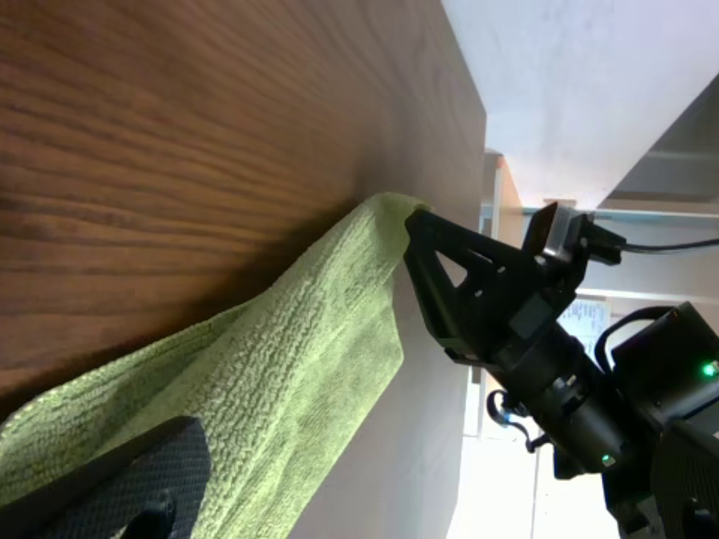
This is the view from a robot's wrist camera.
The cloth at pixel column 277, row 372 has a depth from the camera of 19.1 centimeters.
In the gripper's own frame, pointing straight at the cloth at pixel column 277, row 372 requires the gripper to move down.
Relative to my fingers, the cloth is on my left.
